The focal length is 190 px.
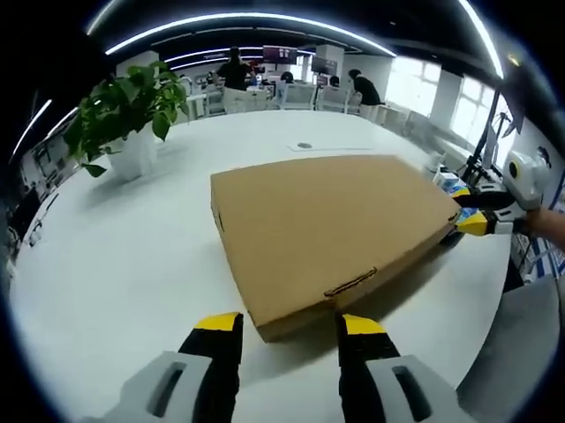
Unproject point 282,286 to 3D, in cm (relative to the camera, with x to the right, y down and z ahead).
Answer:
(-0.5, 3.2, 10.1)

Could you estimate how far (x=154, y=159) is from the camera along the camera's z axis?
380 millimetres

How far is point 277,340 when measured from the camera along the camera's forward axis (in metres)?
0.154

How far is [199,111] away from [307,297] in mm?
3401

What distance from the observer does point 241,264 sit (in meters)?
0.110

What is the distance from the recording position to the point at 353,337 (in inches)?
2.85

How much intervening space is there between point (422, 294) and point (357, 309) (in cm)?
10.2

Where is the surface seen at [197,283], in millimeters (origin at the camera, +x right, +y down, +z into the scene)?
(-108, 61, 188)

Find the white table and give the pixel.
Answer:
[115, 256]

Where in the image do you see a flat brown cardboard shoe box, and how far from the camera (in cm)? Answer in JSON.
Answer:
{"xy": [331, 229], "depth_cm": 13.4}

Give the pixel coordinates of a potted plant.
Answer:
(124, 110)

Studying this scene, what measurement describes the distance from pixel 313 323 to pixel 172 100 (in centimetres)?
53.7

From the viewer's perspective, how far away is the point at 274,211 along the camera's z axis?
0.469 feet

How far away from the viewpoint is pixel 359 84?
2.309 meters

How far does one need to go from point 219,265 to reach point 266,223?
11.0cm

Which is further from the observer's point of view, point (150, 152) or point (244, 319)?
point (150, 152)

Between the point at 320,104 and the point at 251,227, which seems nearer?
the point at 251,227

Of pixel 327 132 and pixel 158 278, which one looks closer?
pixel 158 278

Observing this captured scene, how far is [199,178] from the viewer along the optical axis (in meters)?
0.338

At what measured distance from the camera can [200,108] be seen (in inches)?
89.77
